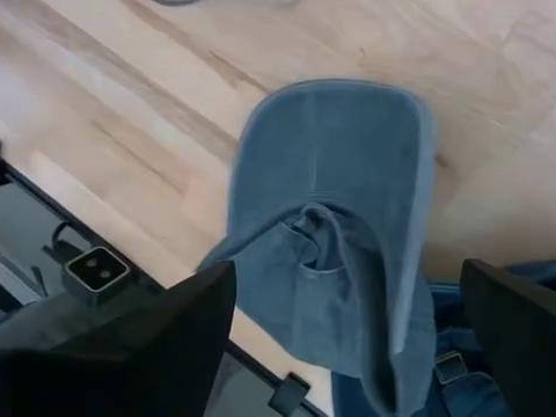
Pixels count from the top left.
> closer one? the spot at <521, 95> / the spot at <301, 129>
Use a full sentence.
Looking at the spot at <521, 95> and the spot at <301, 129>, the camera sits closer to the spot at <521, 95>.
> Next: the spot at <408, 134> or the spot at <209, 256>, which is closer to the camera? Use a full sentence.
Of the spot at <408, 134> and the spot at <209, 256>, the lower depth value goes to the spot at <408, 134>.
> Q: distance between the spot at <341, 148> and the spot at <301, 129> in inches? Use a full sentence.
A straight line from the spot at <341, 148> to the spot at <301, 129> would be 1.3 in long.
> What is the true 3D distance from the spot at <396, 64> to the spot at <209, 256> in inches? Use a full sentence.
The distance separating the spot at <396, 64> and the spot at <209, 256> is roughly 8.4 in.
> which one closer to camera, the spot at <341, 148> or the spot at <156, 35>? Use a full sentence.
Between the spot at <341, 148> and the spot at <156, 35>, the one more in the foreground is the spot at <341, 148>.
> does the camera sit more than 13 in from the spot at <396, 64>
no
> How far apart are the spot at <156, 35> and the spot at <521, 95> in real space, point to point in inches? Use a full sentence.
The segment joining the spot at <156, 35> and the spot at <521, 95> has a length of 10.3 in.
